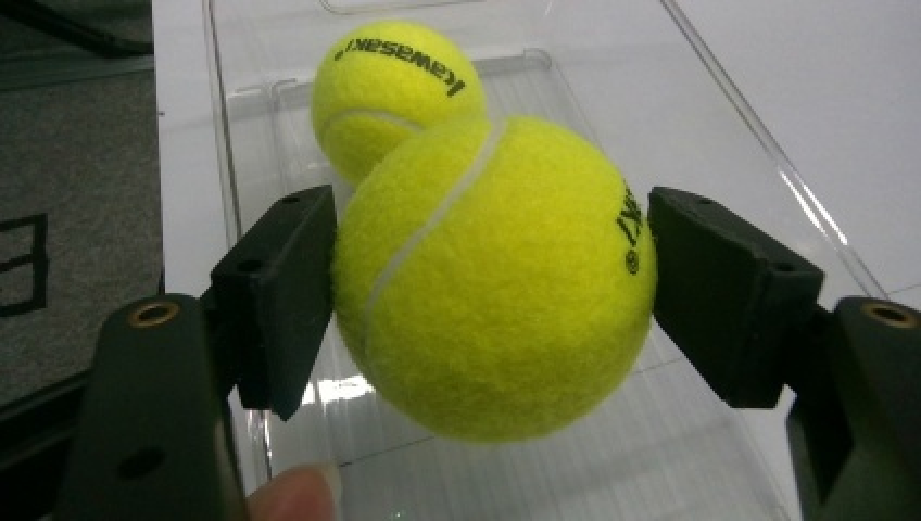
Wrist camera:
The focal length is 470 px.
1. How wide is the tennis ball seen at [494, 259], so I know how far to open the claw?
about 0.066 m
